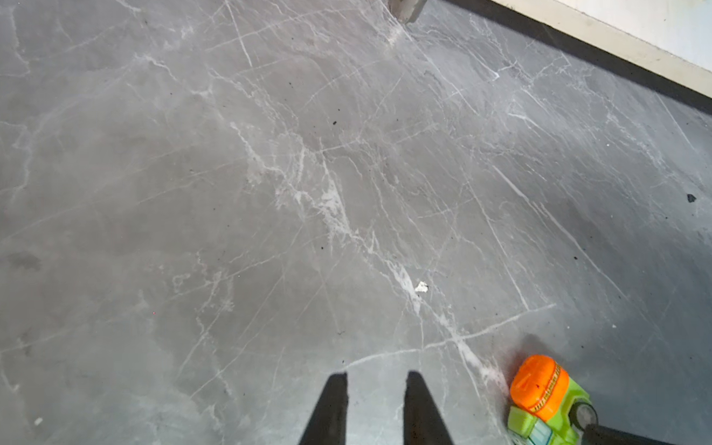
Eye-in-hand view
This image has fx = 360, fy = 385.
From where this photo was taken, how far away is the orange tank at (538, 383)?
(1) 93mm
(2) 198mm
(3) 20mm
(4) 43mm
2
please estimate depth for the spot at (594, 359)
(1) 229mm
(2) 69mm
(3) 418mm
(4) 126mm
1
How far into the scene is the spot at (480, 405), counting from the camera?
(1) 210mm
(2) 124mm
1
